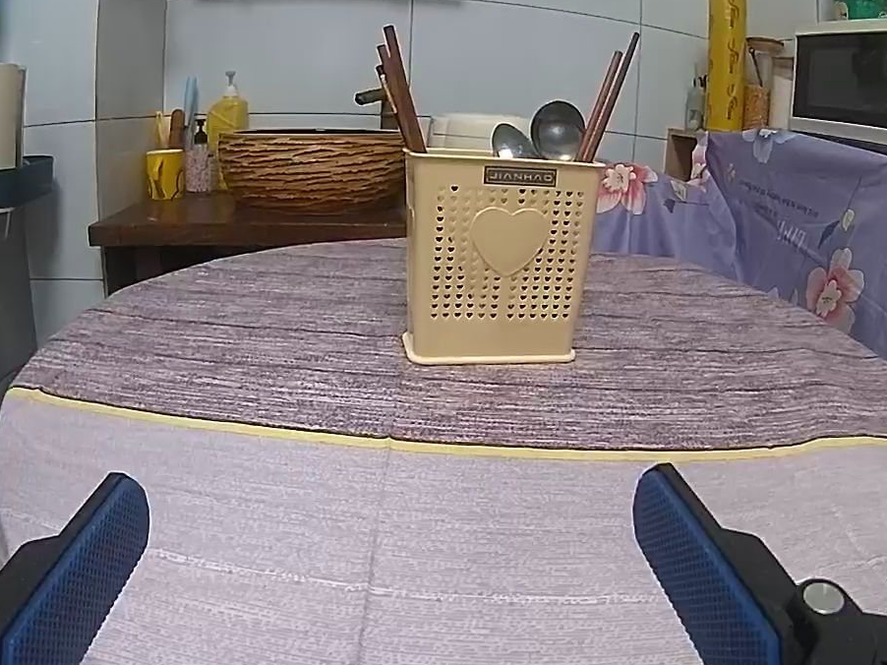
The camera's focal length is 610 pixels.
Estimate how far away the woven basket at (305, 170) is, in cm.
106.4
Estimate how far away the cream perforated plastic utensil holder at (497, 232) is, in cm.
45.8
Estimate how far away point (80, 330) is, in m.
0.482
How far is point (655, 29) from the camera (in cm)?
136.0
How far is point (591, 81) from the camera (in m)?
1.396
